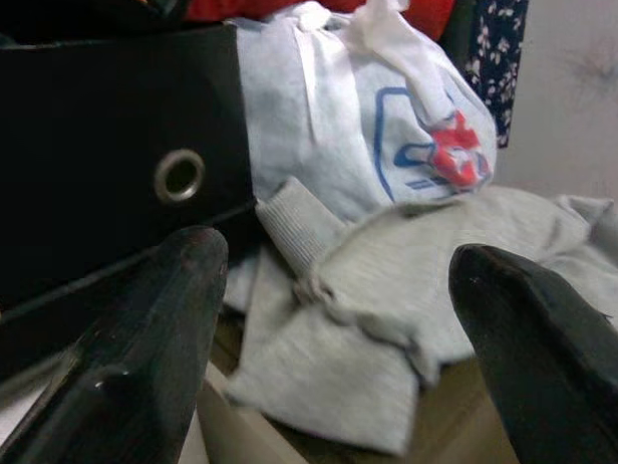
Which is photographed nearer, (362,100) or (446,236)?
(446,236)

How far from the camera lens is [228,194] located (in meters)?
0.252

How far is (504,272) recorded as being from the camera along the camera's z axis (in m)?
0.079

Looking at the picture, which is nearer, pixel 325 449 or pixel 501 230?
pixel 325 449

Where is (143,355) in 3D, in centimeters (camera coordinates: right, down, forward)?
(-2.4, 1.8, 5.9)

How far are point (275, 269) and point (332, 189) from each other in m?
0.073

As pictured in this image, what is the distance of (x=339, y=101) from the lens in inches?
11.28

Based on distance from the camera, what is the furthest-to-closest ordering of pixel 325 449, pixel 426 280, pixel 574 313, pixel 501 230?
1. pixel 501 230
2. pixel 426 280
3. pixel 325 449
4. pixel 574 313

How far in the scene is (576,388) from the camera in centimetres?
5.9

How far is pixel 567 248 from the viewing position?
0.935ft

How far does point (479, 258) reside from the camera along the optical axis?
0.294 ft

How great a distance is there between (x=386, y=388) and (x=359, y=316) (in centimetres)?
3.2

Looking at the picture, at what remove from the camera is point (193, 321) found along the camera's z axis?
0.245 ft

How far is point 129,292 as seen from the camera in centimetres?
7.0

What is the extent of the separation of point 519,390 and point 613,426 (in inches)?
0.75

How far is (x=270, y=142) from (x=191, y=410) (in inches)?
8.52

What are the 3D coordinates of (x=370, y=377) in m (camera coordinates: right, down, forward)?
(0.027, 0.062, 0.174)

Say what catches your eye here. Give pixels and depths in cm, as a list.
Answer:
- grey sweater [389, 289]: 19.7 cm
